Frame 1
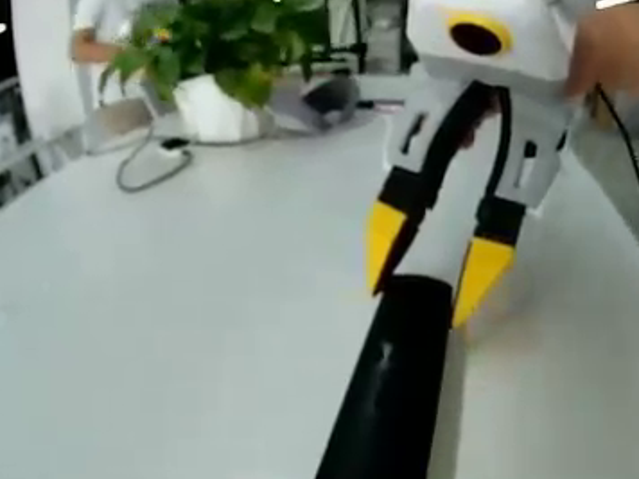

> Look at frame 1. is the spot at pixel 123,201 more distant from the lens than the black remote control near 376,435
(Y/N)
Y
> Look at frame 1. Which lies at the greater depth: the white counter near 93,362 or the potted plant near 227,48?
potted plant
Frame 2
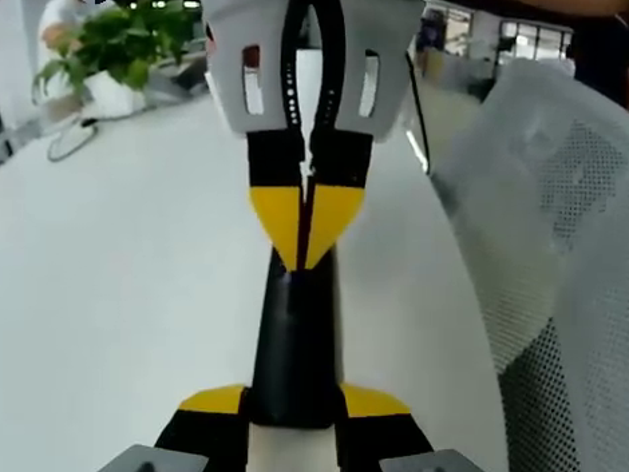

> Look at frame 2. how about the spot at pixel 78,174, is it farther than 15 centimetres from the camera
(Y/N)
Y
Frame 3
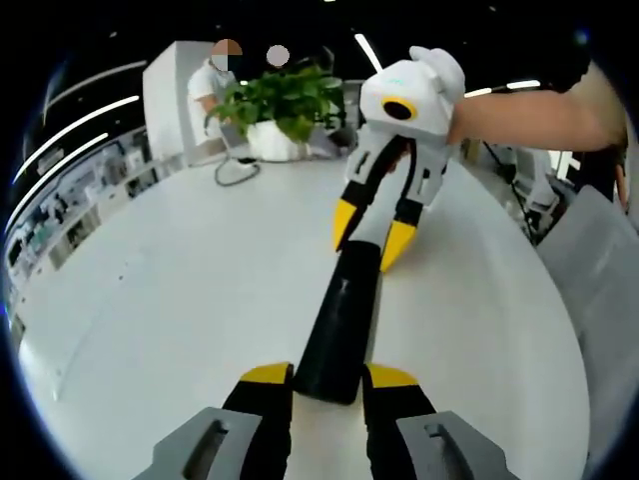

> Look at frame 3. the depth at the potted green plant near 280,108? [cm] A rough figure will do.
41
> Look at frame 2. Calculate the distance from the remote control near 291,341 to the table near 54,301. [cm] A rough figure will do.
19
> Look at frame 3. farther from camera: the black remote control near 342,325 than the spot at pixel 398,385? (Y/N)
Y
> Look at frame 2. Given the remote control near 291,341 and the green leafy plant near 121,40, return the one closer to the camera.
remote control
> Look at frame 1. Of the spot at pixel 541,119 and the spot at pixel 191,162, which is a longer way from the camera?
spot at pixel 191,162
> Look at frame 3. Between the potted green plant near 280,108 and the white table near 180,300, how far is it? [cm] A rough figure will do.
47
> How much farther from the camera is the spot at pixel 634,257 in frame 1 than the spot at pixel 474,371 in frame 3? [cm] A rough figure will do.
13
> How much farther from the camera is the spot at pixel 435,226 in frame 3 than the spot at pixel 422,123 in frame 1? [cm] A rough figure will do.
7
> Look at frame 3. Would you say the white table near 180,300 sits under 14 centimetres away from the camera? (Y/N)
N
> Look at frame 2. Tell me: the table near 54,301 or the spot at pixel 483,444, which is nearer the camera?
spot at pixel 483,444
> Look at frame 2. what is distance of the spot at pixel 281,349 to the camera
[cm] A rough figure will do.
13
